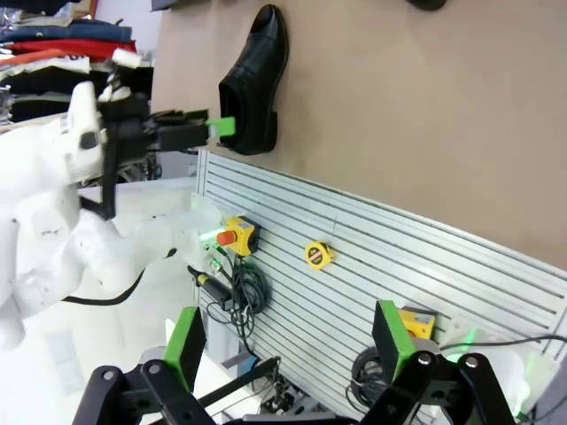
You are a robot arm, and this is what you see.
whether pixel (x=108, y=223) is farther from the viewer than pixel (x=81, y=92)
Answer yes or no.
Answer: yes
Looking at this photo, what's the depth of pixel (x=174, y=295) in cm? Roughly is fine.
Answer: 215 centimeters
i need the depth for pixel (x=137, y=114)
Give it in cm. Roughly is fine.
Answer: 35 centimeters
